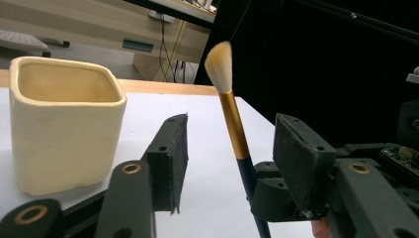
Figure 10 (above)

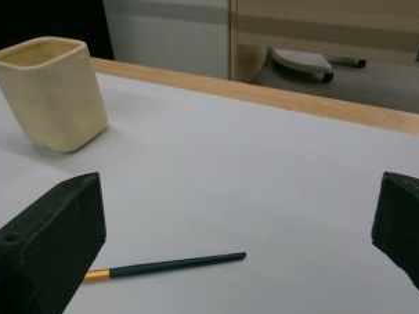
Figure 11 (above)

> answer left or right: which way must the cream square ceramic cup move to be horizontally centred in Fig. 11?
right
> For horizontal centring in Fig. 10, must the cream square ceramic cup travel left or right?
right
